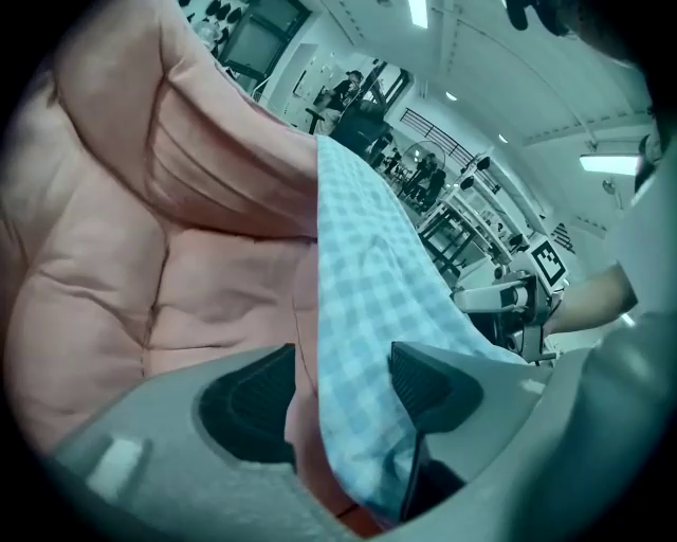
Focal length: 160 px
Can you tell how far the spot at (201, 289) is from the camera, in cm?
roughly 16.4 cm
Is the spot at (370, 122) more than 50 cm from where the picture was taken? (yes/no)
yes
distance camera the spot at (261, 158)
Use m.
roughly 0.168 m
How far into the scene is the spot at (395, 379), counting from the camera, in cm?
roughly 8.1 cm
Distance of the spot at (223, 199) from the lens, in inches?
roughly 6.9 in
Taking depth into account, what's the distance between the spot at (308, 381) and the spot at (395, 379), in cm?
roughly 14.0 cm
